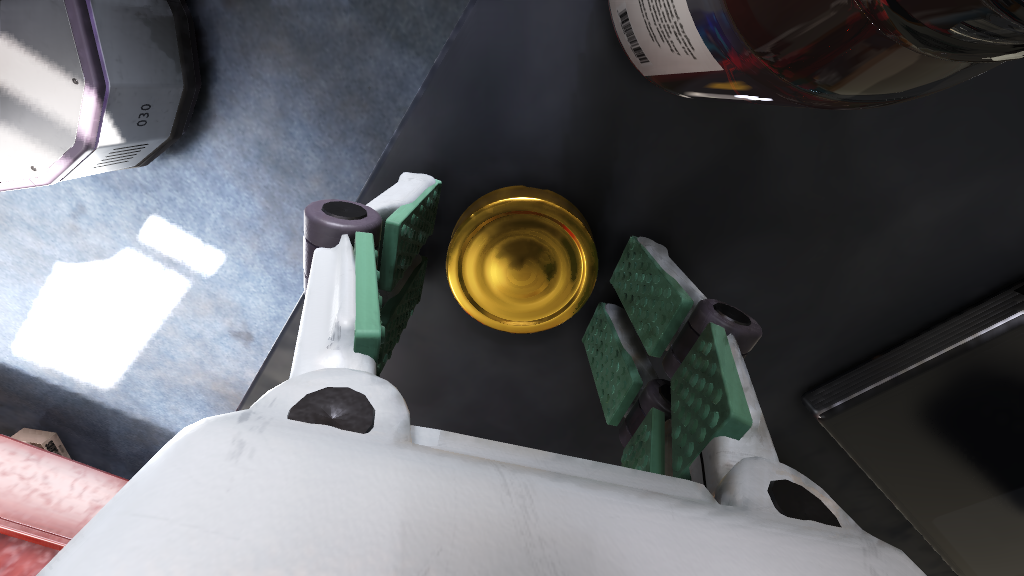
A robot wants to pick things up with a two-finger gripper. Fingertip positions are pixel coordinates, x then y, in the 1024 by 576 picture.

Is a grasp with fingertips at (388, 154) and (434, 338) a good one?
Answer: No

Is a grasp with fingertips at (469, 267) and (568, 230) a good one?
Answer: No

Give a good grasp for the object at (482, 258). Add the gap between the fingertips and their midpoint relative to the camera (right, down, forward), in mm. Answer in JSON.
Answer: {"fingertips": [[425, 259], [619, 257]], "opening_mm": 78, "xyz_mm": [4, -12, 145]}

